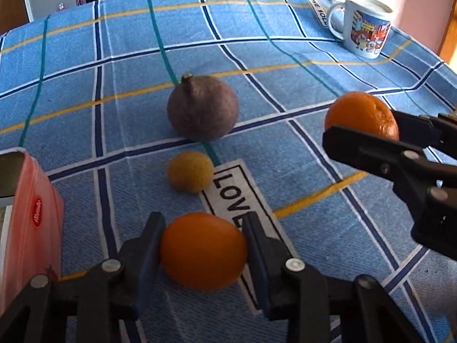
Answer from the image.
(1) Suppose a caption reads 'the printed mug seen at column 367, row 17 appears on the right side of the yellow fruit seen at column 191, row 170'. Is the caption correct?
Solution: yes
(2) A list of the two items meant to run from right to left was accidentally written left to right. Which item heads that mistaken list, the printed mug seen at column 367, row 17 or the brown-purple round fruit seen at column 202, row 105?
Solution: the brown-purple round fruit
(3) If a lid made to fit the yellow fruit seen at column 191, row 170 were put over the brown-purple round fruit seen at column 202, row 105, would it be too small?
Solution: yes
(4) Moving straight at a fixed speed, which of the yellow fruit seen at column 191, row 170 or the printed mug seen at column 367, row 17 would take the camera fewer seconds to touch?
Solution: the yellow fruit
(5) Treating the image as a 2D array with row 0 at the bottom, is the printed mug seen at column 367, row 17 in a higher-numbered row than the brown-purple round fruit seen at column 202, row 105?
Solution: yes
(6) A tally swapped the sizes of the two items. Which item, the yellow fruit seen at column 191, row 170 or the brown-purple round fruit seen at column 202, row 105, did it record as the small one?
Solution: the brown-purple round fruit
